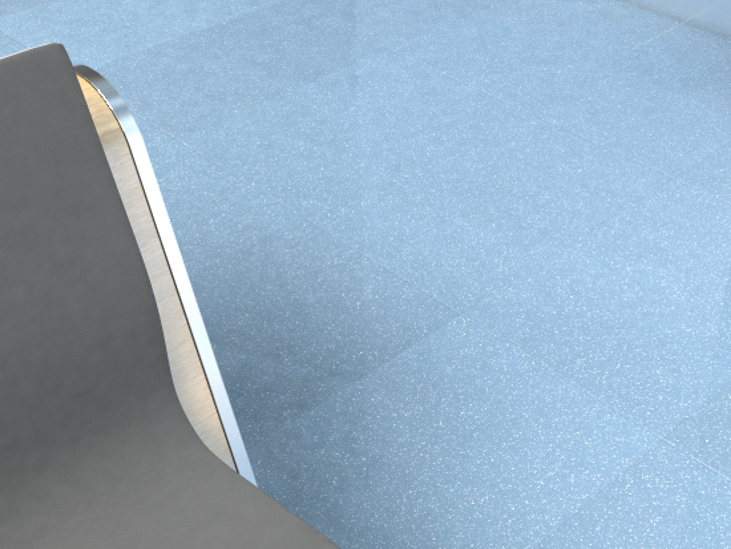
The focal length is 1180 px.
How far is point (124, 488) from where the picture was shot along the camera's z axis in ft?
4.91

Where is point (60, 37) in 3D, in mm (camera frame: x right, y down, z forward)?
(-894, -694, 3461)

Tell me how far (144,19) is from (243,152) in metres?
0.88

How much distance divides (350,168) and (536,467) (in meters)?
1.05

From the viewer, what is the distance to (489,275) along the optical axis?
2.48m

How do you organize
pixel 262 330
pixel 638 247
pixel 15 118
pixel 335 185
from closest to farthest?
pixel 15 118, pixel 262 330, pixel 638 247, pixel 335 185

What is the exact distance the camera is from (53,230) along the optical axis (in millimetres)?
1386

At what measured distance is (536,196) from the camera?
2.72 metres

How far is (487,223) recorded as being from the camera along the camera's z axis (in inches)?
104

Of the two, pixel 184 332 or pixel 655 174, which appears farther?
pixel 655 174

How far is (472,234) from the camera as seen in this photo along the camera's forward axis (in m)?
2.60

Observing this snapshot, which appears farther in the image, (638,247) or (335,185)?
(335,185)

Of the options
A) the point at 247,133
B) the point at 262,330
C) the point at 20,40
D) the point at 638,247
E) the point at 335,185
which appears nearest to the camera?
the point at 262,330

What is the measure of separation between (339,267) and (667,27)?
1.52 meters

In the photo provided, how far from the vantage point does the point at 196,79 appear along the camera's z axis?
3232 millimetres

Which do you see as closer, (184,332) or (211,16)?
(184,332)

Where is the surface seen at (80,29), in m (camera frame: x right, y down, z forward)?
(-0.85, -0.73, 3.50)

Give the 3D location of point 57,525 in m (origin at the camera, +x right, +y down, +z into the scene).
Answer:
(-0.37, 0.30, 1.45)

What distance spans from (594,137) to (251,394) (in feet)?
3.97

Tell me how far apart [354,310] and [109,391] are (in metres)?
0.96

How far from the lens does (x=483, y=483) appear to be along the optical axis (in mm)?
2011

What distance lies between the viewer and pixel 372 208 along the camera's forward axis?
269cm

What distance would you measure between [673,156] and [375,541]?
1.39 meters
